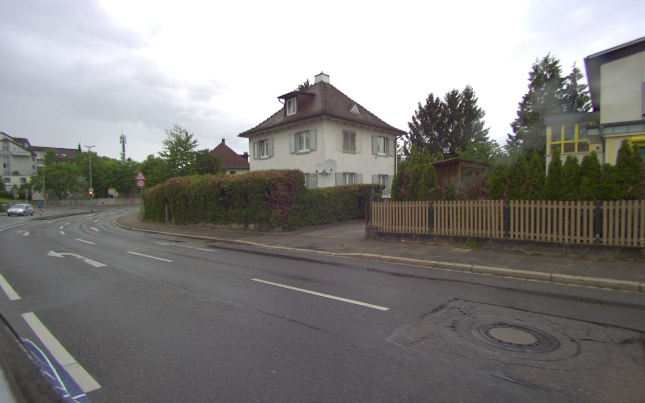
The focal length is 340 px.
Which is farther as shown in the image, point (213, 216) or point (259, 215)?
point (213, 216)

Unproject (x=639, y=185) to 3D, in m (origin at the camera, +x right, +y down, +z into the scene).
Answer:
(7.24, -0.33, 7.54)

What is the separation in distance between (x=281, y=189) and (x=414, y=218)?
5575mm

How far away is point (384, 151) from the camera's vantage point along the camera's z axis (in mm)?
25116

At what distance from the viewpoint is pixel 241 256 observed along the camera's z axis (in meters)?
15.6

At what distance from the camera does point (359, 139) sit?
22583 millimetres

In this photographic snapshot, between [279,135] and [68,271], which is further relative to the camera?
[279,135]

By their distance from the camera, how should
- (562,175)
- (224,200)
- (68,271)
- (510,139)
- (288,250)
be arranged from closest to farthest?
(68,271), (562,175), (288,250), (224,200), (510,139)

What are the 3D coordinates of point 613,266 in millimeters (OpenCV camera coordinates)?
(5802, 1257, 6578)

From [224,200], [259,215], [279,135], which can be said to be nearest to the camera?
[259,215]

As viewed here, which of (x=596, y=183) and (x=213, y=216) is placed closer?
(x=596, y=183)

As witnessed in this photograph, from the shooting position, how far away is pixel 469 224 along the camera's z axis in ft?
32.2

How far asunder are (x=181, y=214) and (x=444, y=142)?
117 feet

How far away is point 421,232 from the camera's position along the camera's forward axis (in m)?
10.4

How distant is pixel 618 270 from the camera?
613cm

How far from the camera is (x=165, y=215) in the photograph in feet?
76.8

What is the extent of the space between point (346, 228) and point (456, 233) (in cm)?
565

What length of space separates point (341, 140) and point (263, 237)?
33.7ft

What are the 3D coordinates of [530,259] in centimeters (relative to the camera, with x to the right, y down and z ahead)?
(466, 126, 734)

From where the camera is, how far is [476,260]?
7396 mm

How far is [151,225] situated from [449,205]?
2044 centimetres

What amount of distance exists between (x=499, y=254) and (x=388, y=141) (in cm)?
1774

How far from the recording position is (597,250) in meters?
7.32
